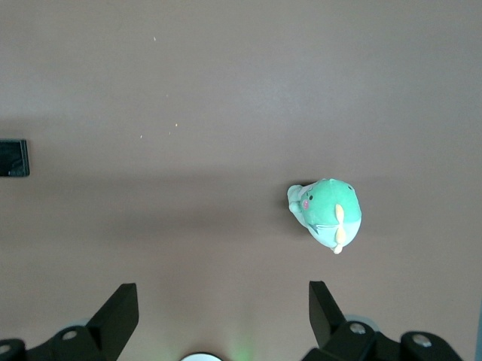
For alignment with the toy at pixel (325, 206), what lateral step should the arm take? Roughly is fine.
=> Right by 6 in.
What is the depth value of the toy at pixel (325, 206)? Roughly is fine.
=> 18 in.
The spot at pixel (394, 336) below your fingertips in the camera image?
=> Yes.
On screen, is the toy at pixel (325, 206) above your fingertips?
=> Yes.
